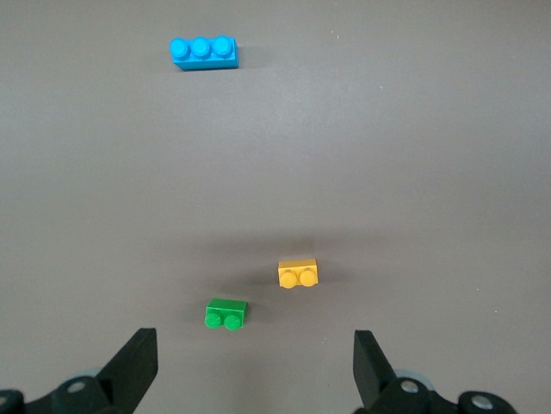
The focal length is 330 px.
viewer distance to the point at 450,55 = 19.8 inches
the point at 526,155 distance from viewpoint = 20.8 inches
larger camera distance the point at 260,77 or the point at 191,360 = the point at 191,360
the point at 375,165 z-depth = 21.1 inches
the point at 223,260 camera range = 22.5 inches
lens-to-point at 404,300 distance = 22.8 inches
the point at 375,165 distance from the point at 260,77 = 9.0 inches
